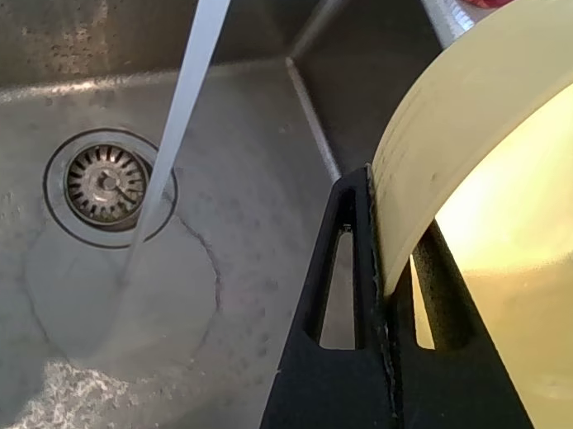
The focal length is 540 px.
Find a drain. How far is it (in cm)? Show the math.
Location: (96, 179)
Edges: (77, 239), (112, 129)
Apparent size = √((112 − 77)² + (239 − 129)²) = 115 px
True size ≈ 10.8 cm
Depth = focal length × true size / apparent size = 540 × 10.8 / 115 = 50.7 cm
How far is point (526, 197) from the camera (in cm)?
16.6
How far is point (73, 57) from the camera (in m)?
0.458
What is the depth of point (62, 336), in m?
0.435
